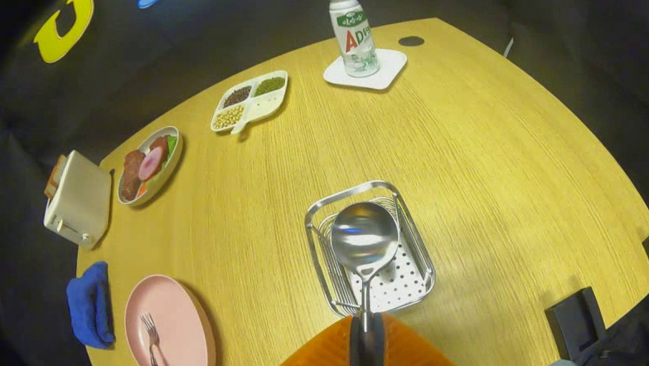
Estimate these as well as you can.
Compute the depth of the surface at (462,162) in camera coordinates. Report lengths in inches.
11.5
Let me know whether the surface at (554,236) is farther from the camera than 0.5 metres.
No.
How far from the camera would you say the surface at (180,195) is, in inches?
17.1
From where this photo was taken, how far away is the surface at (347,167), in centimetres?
34.4
